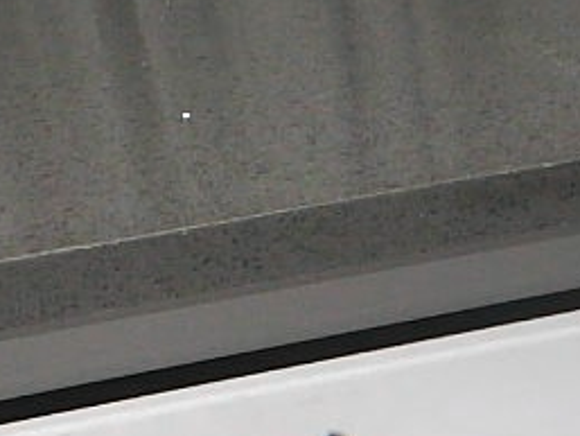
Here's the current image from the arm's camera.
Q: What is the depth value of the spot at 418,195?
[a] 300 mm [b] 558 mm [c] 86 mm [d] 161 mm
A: [b]
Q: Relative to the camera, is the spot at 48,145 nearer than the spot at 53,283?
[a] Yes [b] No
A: [b]
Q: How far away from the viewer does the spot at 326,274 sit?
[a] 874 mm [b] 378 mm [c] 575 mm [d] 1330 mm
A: [c]
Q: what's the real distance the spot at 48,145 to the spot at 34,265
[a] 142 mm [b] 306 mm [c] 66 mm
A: [a]
